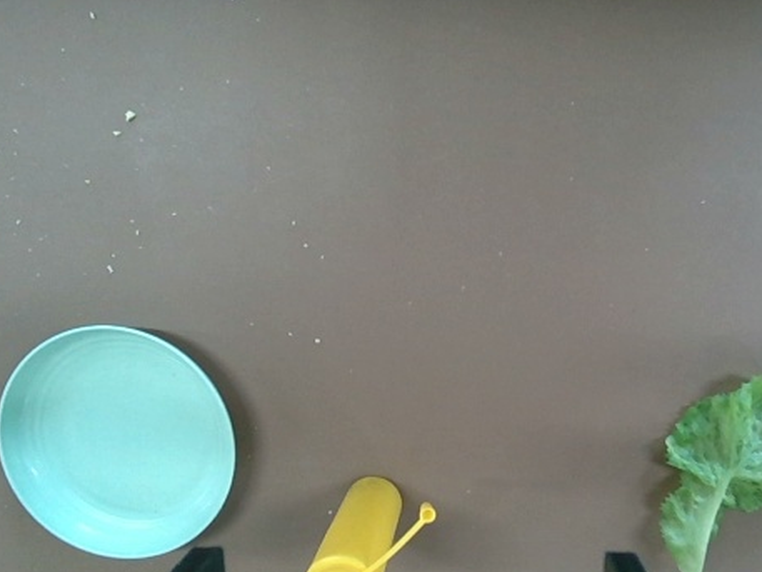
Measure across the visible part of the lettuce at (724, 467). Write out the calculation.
Actual size: about 9.9 cm
Opposite edges: (682, 417), (758, 508)
Size in pixels = sqrt((758 - 682)^2 + (508 - 417)^2) = 119 px
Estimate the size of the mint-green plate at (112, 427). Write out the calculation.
Actual size: about 19.9 cm
Opposite edges: (28, 354), (203, 529)
Size in pixels = sqrt((203 - 28)^2 + (529 - 354)^2) = 247 px
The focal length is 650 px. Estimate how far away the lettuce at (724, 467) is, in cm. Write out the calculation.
Distance = focal length * actual size / size in pixels = 650 * 9.9 / 119 = 54.1 cm
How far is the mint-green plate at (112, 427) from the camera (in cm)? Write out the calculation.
Distance = focal length * actual size / size in pixels = 650 * 19.9 / 247 = 52.4 cm
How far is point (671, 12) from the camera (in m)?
0.474
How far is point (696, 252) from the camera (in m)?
0.502
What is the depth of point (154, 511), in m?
0.553
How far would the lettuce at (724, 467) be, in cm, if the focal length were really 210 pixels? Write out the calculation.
Distance = focal length * actual size / size in pixels = 210 * 9.9 / 119 = 17.5 cm
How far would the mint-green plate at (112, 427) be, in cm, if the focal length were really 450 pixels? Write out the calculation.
Distance = focal length * actual size / size in pixels = 450 * 19.9 / 247 = 36.3 cm
